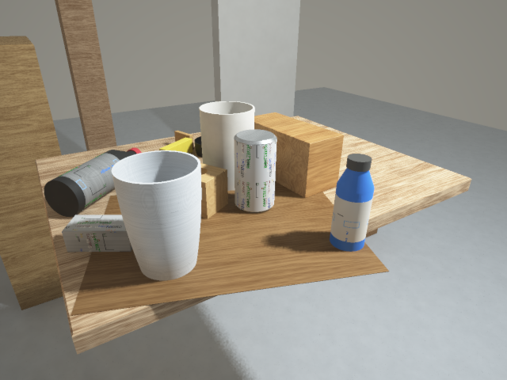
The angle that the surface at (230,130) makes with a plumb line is 0°.
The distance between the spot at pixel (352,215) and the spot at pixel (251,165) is 7 inches.
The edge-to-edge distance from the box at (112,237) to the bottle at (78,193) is 2 inches.
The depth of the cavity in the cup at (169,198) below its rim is 5 inches.
